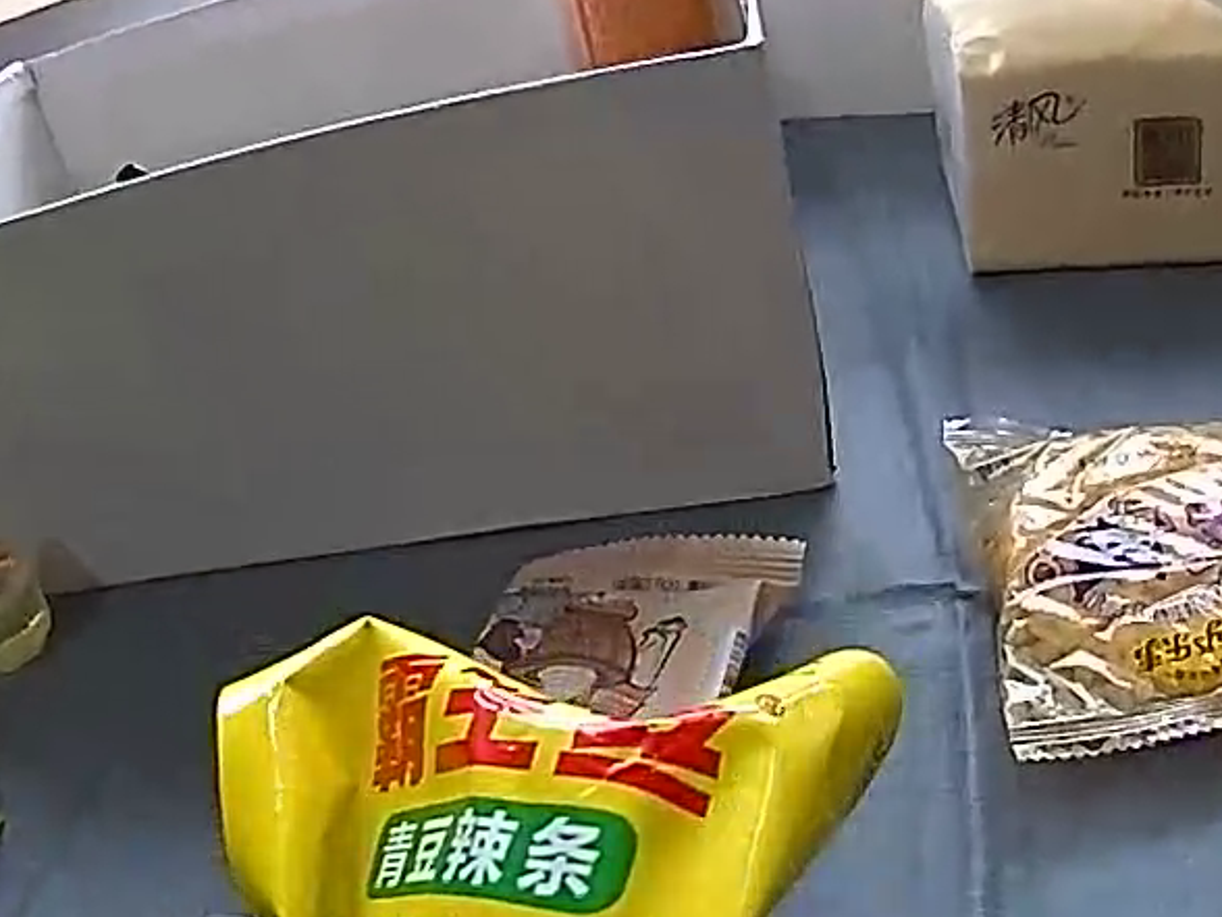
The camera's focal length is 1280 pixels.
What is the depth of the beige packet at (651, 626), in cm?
28.3
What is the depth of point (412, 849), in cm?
10.4
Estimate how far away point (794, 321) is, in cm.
29.1
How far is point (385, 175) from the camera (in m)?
0.279
